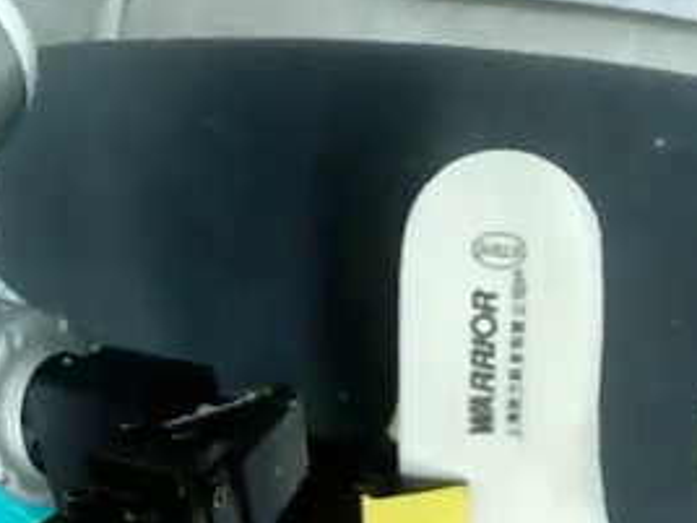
- Say the depth of point <42, 76>. Report lengths in mm. A rough figure will do.
= 478
- Work out how far point <248, 154> is from the camera's viewpoint. Report lengths in mm. A rough figure will do.
= 382
- How far back from the lens is point <370, 435>? Report lengths in mm. A rough figure will do.
= 390
- How far is point <146, 336> to point <396, 154>? Report lengths in mm. A rough figure will do.
= 283
- Estimate the true distance between point <370, 435> and point <446, 97>. Report lengths in mm. A rough figure will do.
= 241
- Next: depth of point <396, 154> minus depth of point <682, 118>. Report lengths in mm. A rough figure will do.
= 75
- How far does point <446, 97> lie from the point of view of this shot? Report lengths in mm. A rough figure will do.
= 316
- Estimate the camera's range to point <146, 336>. Report lengths in mm. A rough figure will do.
= 467
